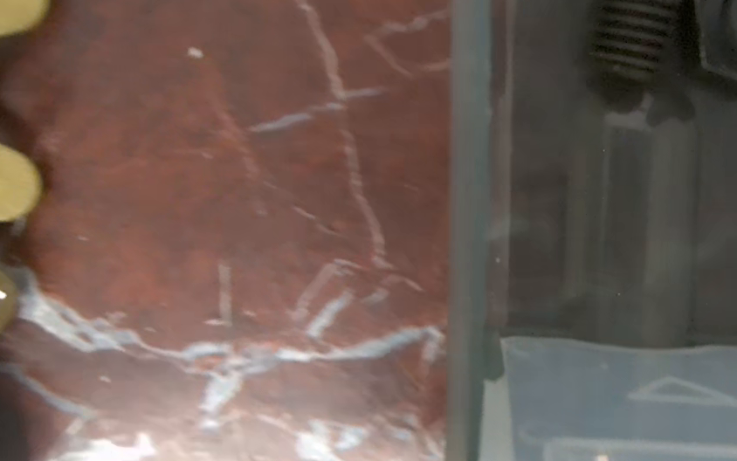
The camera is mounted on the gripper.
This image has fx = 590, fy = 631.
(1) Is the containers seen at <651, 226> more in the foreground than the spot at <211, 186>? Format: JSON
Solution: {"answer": true}
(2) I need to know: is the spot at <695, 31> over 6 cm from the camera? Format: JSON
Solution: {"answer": true}
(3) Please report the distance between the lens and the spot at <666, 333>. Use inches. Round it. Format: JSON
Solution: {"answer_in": 4}
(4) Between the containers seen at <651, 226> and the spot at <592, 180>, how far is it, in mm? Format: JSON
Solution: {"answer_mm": 14}
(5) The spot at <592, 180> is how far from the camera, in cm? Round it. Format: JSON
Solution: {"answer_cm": 11}
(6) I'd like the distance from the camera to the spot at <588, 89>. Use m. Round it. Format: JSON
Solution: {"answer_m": 0.11}
